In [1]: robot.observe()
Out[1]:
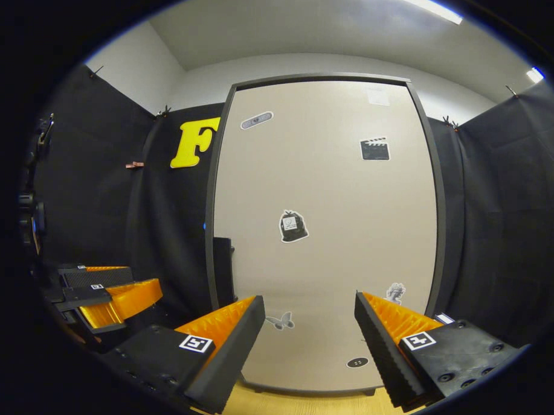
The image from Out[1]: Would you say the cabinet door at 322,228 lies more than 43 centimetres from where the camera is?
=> No
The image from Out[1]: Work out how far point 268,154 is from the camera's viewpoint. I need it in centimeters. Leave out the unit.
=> 28.5
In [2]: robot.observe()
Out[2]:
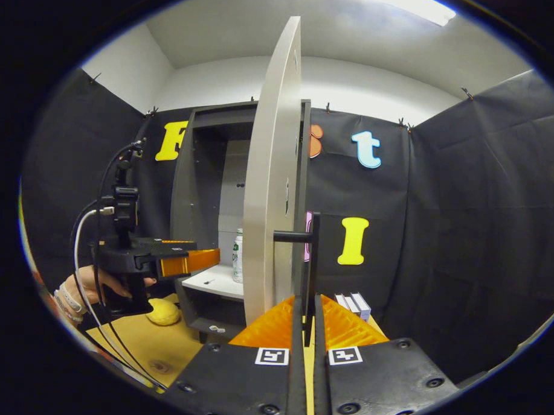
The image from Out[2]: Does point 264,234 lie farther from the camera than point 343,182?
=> No
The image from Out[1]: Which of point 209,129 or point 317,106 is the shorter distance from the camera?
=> point 317,106
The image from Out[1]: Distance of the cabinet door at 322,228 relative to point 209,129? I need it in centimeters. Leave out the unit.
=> 85.1
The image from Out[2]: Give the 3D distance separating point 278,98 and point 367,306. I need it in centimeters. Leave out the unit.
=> 58.4
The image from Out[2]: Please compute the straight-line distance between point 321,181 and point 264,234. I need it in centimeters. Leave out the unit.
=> 82.3
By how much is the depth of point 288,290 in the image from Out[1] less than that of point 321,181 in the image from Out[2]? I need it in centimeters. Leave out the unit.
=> 63.7
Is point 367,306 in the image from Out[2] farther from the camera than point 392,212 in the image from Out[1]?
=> Yes
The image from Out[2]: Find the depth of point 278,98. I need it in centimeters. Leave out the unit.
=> 11.6
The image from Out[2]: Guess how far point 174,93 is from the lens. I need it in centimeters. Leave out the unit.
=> 104.3
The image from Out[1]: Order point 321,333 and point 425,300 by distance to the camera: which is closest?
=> point 425,300
